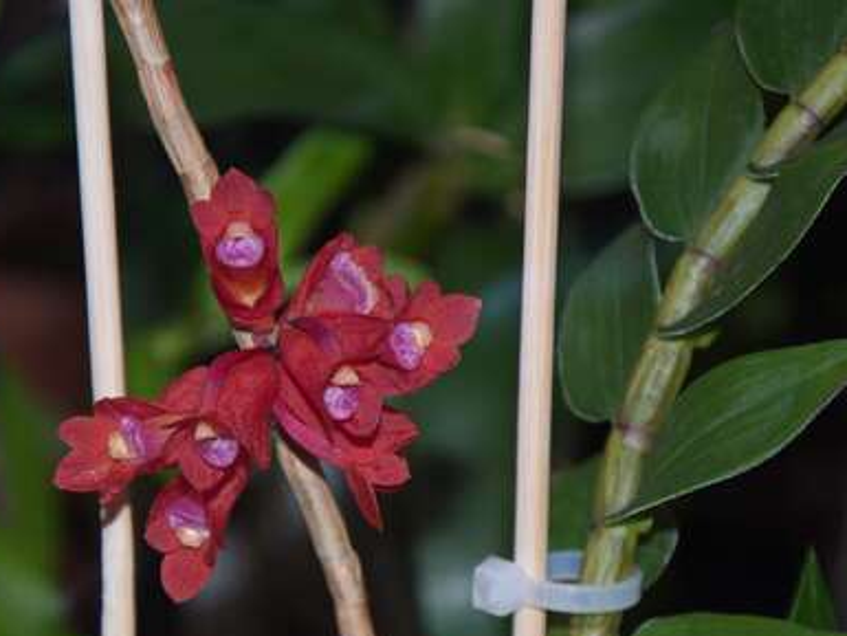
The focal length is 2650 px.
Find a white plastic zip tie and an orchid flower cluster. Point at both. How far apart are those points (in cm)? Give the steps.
White plastic zip tie: pixel (551, 593), depth ≈ 33.6 cm
Orchid flower cluster: pixel (271, 386), depth ≈ 31.0 cm
Offset in the image plane ≈ 4.4 cm
Depth offset = 33.6 − 31.0 = 2.6 cm
Total distance = √(offset in the image plane² + depth offset²) = √(4.4² + 2.6²) = 5.1 cm
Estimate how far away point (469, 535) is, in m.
0.466
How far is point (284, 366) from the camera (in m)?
0.313
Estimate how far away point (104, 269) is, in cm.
33.0
